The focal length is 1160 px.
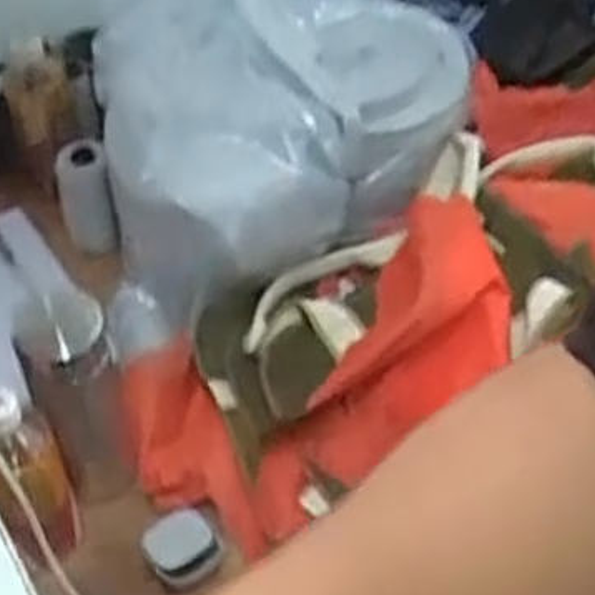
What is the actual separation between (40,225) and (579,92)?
0.61 metres

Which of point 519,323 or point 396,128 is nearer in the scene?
point 519,323

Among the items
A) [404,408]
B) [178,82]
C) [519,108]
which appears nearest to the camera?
[404,408]

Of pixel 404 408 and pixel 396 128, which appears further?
pixel 396 128

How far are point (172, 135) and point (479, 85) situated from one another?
339 millimetres

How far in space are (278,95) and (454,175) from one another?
0.598ft

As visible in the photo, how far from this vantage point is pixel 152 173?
0.99 meters

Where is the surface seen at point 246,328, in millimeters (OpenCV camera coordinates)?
(-47, 28, 1067)

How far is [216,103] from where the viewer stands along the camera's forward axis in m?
1.02

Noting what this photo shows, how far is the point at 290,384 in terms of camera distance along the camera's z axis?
1.00 meters

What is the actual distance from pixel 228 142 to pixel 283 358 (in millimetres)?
195

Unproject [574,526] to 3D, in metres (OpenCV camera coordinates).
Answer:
(0.091, 0.075, 0.382)

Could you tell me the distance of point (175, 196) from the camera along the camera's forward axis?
98.7cm

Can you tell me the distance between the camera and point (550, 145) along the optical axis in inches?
46.84

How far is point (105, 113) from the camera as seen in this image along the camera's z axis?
3.690 feet

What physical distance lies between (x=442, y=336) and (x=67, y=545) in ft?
1.15

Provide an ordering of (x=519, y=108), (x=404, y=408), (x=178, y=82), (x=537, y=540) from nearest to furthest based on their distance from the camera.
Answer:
(x=537, y=540) < (x=404, y=408) < (x=178, y=82) < (x=519, y=108)

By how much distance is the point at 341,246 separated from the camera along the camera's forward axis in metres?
1.10

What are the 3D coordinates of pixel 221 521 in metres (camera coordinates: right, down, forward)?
(-0.064, 0.188, 0.973)

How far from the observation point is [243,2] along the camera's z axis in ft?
3.70

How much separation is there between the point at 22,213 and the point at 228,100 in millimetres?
344

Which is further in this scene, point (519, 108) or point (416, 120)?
point (519, 108)

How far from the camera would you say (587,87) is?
1.25 metres
